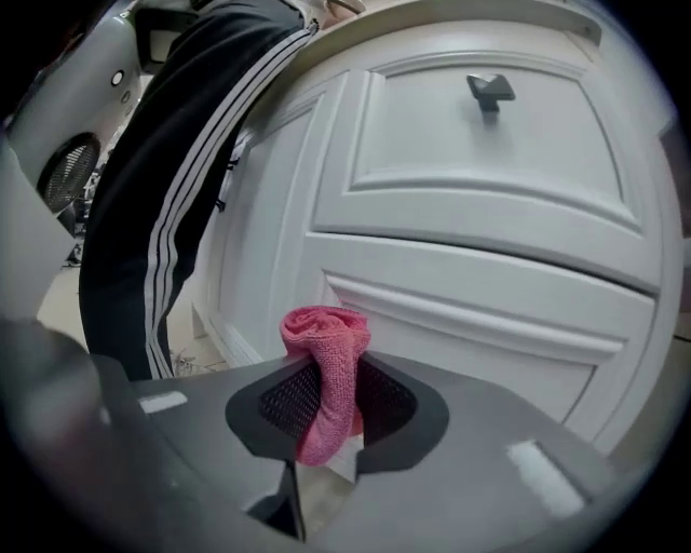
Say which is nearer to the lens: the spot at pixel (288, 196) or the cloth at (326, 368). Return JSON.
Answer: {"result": "cloth at (326, 368)"}
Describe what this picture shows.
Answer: A gripper holds a rolled-up piece of fabric in front of white panelled cabinets, with a person's leg in striped trousers to the left.
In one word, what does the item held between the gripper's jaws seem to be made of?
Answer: Fabric
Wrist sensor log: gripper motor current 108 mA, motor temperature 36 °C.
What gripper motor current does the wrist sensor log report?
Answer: The gripper motor current is 108 mA.
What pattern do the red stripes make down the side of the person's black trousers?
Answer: The stripes on the trousers are white, not red, and they run lengthwise down the leg.
